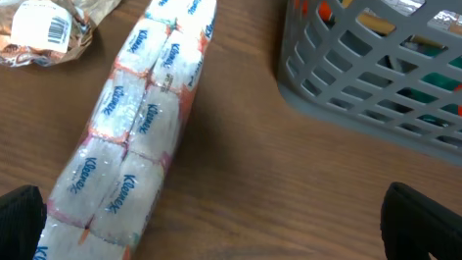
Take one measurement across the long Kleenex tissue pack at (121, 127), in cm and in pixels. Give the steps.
Real size ≈ 6.0 cm
Endpoints: (92, 115), (174, 150)
Apparent size = √((174 - 92)² + (150 - 115)²) = 89 px
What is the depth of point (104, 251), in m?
0.171
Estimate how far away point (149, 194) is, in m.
0.196
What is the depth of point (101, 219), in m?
0.180
